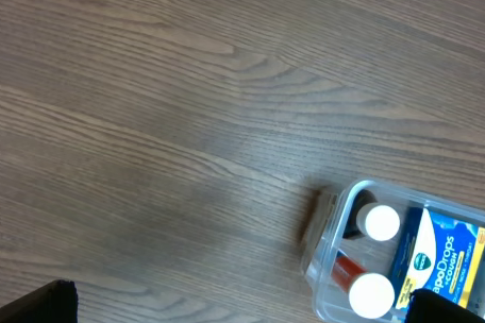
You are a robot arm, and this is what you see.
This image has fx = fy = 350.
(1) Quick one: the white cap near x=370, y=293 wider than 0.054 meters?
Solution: nope
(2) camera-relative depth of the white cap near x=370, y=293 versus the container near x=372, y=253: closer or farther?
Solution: closer
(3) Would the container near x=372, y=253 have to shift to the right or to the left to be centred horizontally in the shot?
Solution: left
